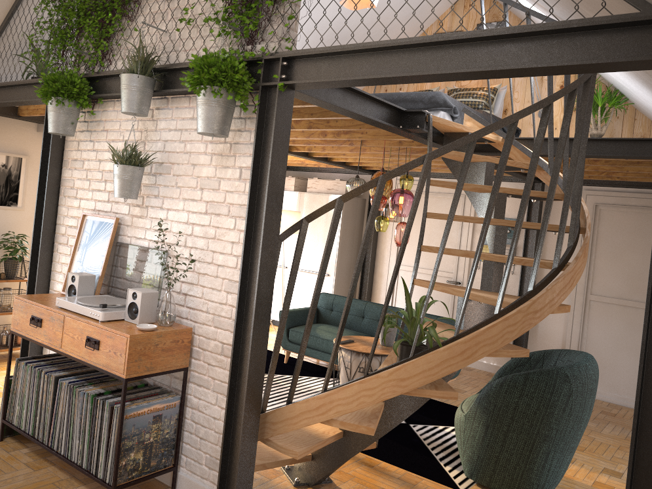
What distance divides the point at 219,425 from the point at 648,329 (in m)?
2.26

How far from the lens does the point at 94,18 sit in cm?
401

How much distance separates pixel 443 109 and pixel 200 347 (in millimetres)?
3178

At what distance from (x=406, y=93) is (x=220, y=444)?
149 inches

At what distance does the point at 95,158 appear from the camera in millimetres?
4119

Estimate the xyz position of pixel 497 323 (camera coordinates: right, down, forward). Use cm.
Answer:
(86, 40, 295)

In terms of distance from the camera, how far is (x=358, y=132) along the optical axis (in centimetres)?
493

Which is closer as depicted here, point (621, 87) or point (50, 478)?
point (50, 478)

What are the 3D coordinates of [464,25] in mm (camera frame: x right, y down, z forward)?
(1816, -2864, 7469)

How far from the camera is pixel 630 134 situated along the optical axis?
631 cm

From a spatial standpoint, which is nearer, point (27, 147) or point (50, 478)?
point (50, 478)

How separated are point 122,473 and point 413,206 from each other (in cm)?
211

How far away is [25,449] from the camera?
3.79m

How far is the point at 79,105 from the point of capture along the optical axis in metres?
4.00

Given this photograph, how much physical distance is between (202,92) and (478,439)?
2795 mm

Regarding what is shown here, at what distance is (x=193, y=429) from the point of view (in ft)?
11.3

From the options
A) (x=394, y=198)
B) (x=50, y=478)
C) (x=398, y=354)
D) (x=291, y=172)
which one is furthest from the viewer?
(x=291, y=172)

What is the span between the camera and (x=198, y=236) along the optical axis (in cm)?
346

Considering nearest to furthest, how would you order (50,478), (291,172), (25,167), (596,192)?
(50,478) < (25,167) < (596,192) < (291,172)

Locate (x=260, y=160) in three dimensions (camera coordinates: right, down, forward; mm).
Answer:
(-354, -452, 3122)

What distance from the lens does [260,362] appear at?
3.13 meters

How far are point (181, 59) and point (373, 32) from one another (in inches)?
172

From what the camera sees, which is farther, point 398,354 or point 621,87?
point 621,87
